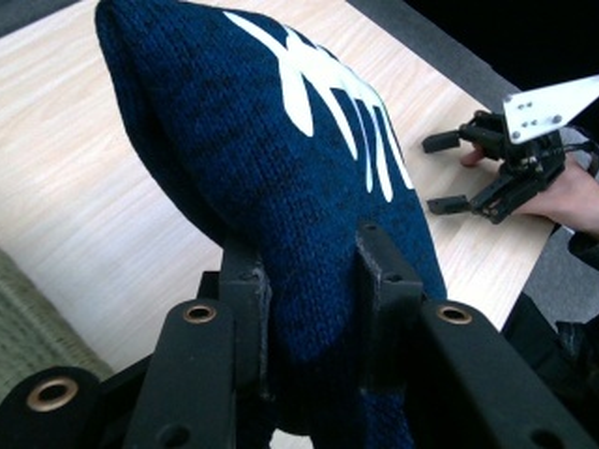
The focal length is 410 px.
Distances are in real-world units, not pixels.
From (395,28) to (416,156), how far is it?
130.7 cm

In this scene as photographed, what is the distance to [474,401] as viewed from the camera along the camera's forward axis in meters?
0.06

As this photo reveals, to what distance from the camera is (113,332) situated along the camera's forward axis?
1.069 ft

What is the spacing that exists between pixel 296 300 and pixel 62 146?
1.268ft

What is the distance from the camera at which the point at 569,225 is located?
1.510 ft

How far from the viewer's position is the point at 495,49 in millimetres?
1324

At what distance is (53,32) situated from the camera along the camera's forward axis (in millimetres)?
431

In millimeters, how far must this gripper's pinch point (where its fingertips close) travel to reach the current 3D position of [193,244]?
283

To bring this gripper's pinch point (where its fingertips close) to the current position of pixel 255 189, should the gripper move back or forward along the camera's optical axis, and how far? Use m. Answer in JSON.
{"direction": "back", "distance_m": 0.027}

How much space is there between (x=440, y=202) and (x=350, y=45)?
0.849 ft

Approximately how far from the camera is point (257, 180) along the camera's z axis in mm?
86

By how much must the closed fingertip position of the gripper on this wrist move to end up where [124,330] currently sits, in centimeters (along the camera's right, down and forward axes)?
(-14.8, 8.3, 21.6)

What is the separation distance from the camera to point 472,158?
509 mm

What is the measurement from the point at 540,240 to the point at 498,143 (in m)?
0.14

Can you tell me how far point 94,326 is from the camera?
1.060 feet

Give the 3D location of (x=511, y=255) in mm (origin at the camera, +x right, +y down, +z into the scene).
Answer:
(239, 35, 479)

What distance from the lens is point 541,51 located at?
1.23m

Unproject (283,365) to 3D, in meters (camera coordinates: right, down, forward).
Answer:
(-0.004, 0.030, 0.087)

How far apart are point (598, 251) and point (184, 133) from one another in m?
0.51

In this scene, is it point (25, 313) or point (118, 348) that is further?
point (118, 348)

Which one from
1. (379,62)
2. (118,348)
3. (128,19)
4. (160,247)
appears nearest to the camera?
(128,19)

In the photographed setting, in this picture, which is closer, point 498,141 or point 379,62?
point 498,141

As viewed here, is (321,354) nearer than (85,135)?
Yes

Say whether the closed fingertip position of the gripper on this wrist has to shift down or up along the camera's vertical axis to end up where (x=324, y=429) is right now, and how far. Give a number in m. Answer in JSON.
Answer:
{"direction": "down", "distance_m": 0.038}

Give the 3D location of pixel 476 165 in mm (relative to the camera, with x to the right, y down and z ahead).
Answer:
(219, -74, 525)

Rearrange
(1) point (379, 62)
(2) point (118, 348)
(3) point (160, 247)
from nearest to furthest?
(2) point (118, 348)
(3) point (160, 247)
(1) point (379, 62)

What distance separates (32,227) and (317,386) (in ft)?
1.16
